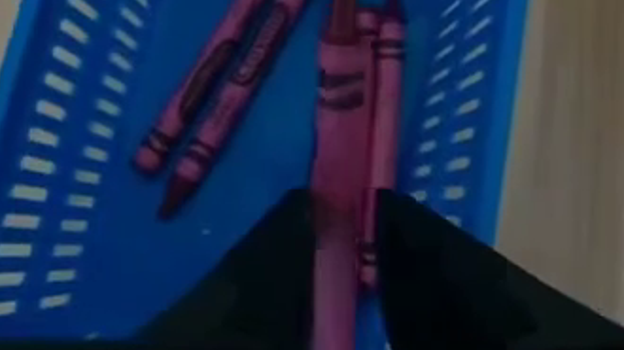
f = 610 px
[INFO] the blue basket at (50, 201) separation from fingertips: 9 centimeters
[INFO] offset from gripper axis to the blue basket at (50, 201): 7 centimeters left, then 2 centimeters down
